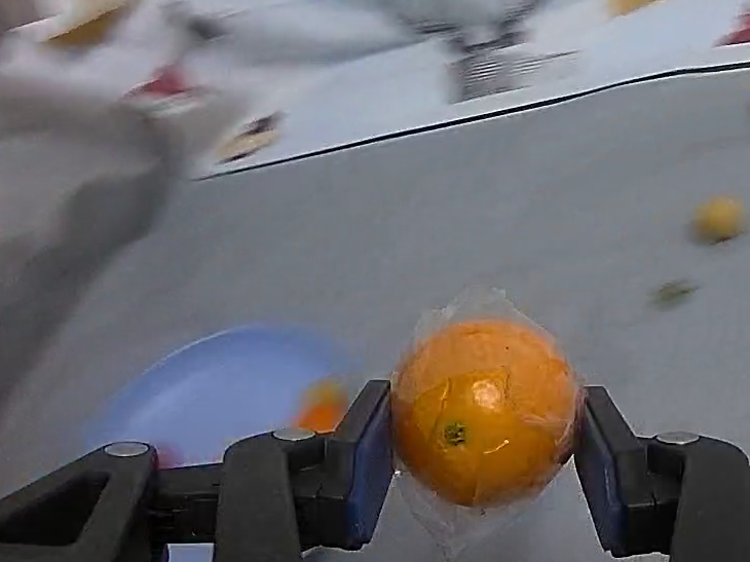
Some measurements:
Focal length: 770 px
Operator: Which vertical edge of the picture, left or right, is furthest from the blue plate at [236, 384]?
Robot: right
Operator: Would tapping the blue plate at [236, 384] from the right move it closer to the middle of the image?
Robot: no
